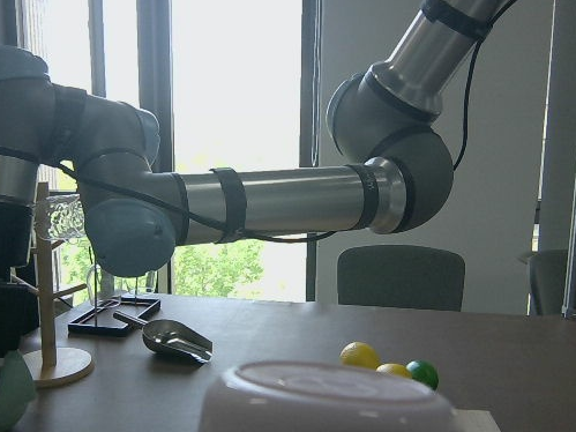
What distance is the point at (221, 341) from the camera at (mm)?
It's roughly 1091 mm from the lens.
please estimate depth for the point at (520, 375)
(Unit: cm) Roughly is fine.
Roughly 95 cm.
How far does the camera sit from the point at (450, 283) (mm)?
About 1792 mm.
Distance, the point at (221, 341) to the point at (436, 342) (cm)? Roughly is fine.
About 44 cm, straight-line.
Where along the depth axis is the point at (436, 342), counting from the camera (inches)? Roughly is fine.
I'd say 43 in.
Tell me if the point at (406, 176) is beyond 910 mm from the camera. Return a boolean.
false
